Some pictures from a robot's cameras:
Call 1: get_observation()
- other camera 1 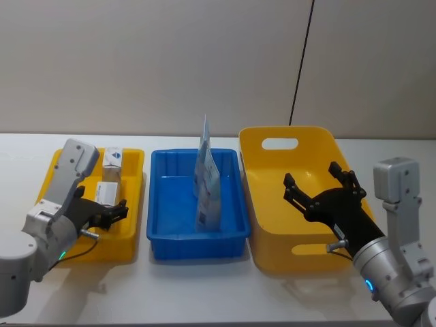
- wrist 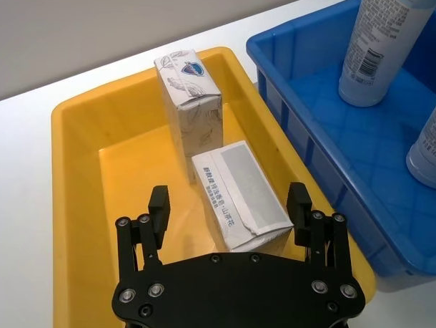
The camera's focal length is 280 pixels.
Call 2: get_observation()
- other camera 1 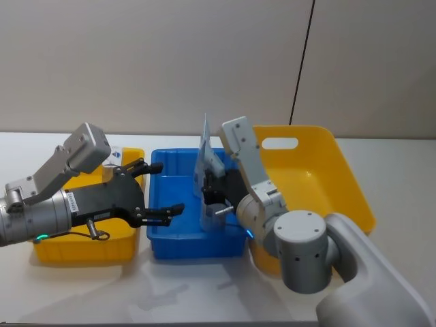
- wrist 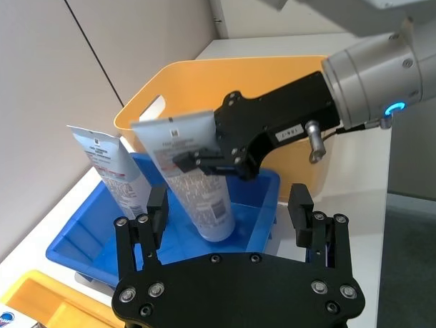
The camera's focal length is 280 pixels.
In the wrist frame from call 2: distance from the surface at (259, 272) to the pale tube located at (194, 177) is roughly 15.9 cm
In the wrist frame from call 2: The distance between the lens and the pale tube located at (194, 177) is 26.3 cm.
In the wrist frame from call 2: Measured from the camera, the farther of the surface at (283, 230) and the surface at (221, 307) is the surface at (283, 230).
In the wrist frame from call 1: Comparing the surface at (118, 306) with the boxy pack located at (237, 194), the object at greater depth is the boxy pack located at (237, 194).
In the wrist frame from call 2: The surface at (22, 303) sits 31.0 cm from the camera.
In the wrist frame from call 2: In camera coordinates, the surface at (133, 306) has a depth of 10.4 cm.
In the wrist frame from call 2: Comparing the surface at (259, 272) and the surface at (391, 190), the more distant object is the surface at (391, 190).
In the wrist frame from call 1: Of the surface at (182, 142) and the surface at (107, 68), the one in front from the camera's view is the surface at (182, 142).
